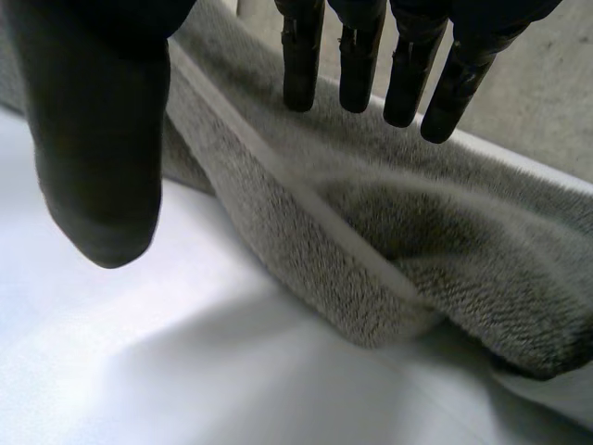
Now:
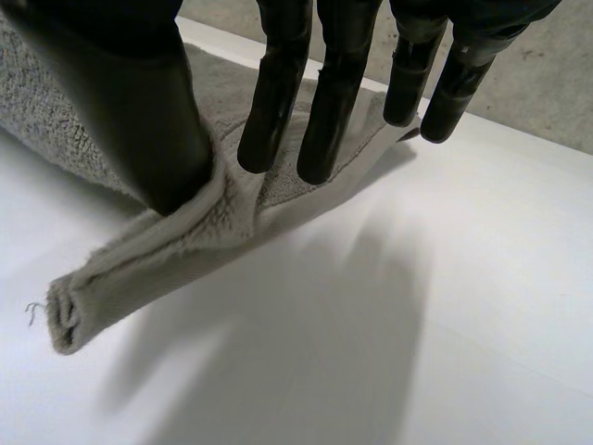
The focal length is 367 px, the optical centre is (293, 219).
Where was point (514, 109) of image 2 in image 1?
out of view
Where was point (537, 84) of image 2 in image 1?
out of view
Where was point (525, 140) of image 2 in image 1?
out of view
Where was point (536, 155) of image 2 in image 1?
out of view
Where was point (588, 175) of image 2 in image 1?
out of view
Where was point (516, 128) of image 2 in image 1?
out of view
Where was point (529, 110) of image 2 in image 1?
out of view
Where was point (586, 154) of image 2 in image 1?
out of view
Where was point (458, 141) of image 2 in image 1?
out of view
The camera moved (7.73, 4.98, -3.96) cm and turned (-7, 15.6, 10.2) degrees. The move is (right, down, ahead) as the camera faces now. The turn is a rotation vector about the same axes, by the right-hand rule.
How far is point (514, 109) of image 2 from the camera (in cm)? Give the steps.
In image 1: out of view, so can't triangulate
Depth ≈ 58.6 cm
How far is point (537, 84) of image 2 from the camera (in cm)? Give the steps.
In image 1: out of view, so can't triangulate
Depth ≈ 56.0 cm
